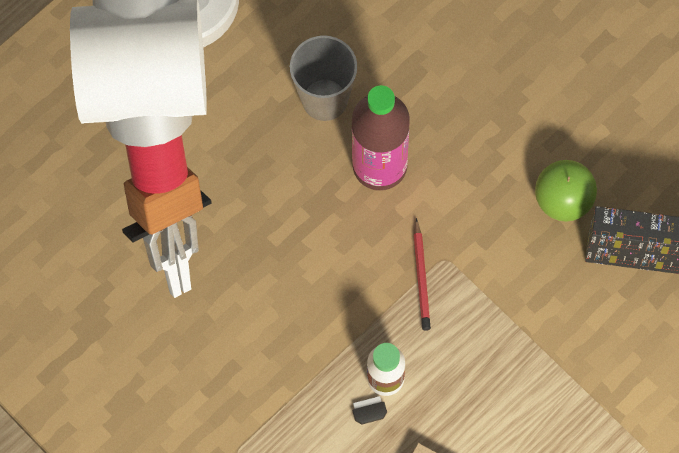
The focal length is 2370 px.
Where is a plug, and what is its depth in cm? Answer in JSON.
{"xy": [369, 410], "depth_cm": 271.5}
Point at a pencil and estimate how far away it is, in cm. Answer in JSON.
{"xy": [421, 278], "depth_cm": 276.7}
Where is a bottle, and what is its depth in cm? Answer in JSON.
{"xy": [380, 139], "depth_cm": 267.2}
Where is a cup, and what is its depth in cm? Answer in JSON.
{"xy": [323, 76], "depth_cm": 285.1}
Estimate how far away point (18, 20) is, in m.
3.924
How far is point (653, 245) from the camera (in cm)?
269.7
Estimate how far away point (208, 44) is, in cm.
287.5
